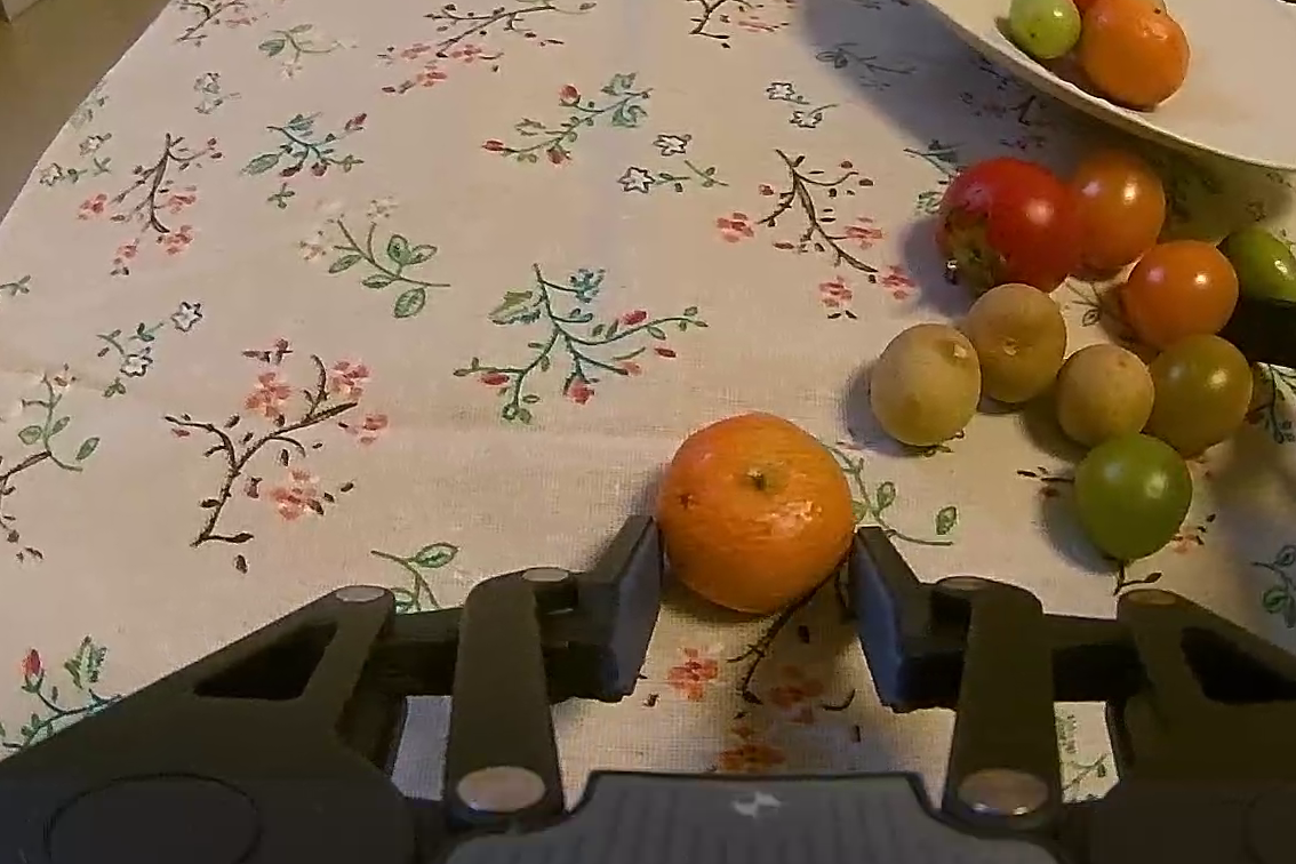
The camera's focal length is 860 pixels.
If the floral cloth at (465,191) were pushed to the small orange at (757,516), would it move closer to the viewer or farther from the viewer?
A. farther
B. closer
B
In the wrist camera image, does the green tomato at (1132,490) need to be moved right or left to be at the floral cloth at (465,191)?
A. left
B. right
A
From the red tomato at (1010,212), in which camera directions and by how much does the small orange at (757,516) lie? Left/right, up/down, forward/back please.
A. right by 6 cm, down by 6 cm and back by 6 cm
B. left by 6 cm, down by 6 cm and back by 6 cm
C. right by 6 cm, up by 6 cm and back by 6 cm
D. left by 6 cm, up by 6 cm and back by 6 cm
B
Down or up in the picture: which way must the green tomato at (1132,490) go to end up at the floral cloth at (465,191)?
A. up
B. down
A
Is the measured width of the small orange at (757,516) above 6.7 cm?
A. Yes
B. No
B
